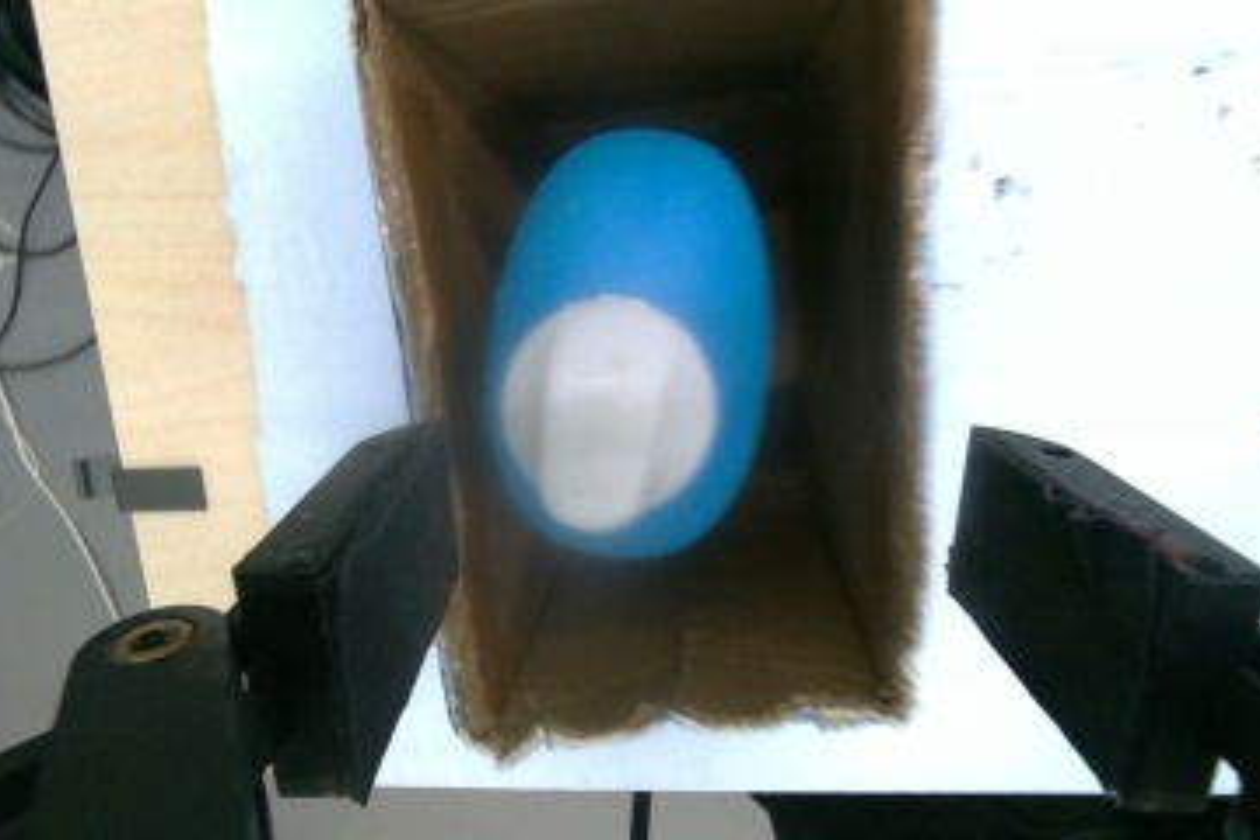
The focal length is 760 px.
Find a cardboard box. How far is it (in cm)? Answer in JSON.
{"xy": [754, 635], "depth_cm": 18.3}
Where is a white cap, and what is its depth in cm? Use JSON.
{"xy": [607, 379], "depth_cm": 11.2}
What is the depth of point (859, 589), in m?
0.178
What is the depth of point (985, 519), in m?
0.095
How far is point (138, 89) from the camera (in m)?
0.320
